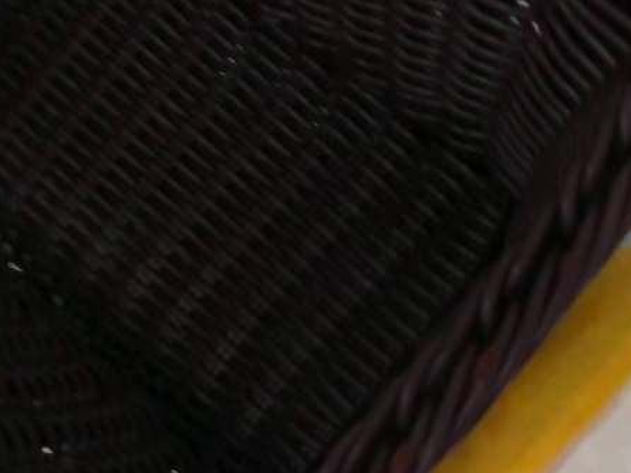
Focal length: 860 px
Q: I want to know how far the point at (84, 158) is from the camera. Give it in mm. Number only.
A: 298
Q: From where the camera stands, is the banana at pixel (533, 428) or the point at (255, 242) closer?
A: banana at pixel (533, 428)
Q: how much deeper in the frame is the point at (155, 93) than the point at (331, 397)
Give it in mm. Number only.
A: 45
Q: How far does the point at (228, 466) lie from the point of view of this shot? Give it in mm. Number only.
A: 255
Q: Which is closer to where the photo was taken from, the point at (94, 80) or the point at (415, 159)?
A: point at (415, 159)
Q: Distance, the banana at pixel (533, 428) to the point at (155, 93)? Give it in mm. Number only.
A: 168
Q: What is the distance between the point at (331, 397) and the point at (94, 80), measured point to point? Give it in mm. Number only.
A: 142
